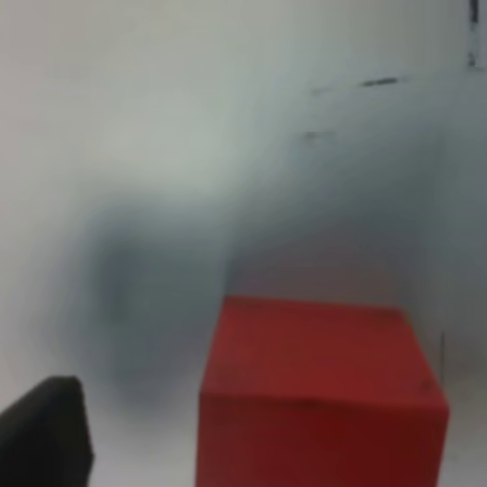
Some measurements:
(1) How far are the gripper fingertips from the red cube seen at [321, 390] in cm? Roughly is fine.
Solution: 2
